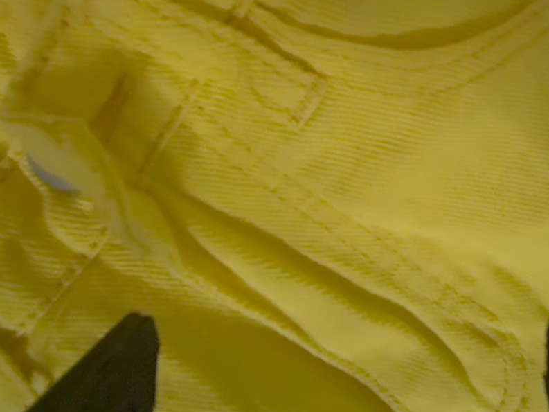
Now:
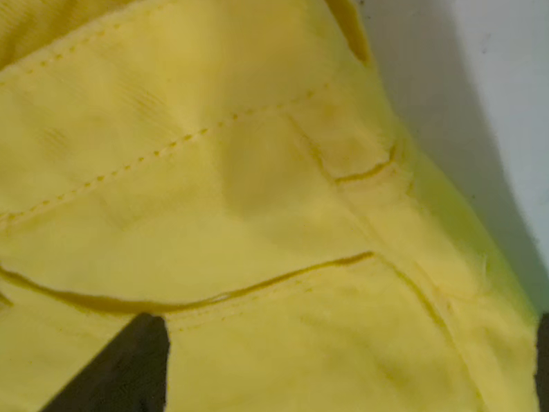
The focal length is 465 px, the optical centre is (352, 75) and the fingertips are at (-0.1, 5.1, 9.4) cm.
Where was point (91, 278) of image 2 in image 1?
[397, 5]
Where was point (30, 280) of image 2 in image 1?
[332, 29]
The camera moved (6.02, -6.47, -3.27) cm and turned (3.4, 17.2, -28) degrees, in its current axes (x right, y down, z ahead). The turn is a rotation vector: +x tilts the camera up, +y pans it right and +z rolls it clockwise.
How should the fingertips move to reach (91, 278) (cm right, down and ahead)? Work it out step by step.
Match in image 1: (397, 5)
Lens distortion: small
With the camera's turn undone = (397, 5) rotated by (-3.4, -17.2, 28) degrees = (283, 27)
Shift in y = 27 - 278 = -251 px
Pixels from centre = 27 - 75 = -48 px
Depth = (focal length * move down - pixels from centre * move ahead) / shift = (465 * (-6.47) - (-48) * (-3.27)) / (-251) = (-3008.55 - 156.96) / (-251) = -3165.51 / (-251) = 12.6 cm
Right of the camera: about -7.1 cm
Down from the camera: about 5.1 cm
From the fingertips = (right, down, depth) - fingertips = (-7.1, 5.1, 12.6) - (-0.1, 5.1, 9.4) = (-7.0, 0.0, 3.2) cm
Between the fingers? no
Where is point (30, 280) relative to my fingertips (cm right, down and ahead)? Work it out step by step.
Match in image 1: (332, 29)
Lens distortion: small
With the camera's turn undone = (332, 29) rotated by (-3.4, -17.2, 28) degrees = (211, 15)
Shift in y = 15 - 280 = -265 px
Pixels from centre = 15 - 75 = -60 px
Depth = (focal length * move down - pixels from centre * move ahead) / shift = (465 * (-6.47) - (-60) * (-3.27)) / (-265) = (-3008.55 - 196.2) / (-265) = -3204.75 / (-265) = 12.1 cm
Right of the camera: about -8.4 cm
Down from the camera: about 5.0 cm
From the fingertips = (right, down, depth) - fingertips = (-8.4, 5.0, 12.1) - (-0.1, 5.1, 9.4) = (-8.3, -0.1, 2.7) cm
Between the fingers? no
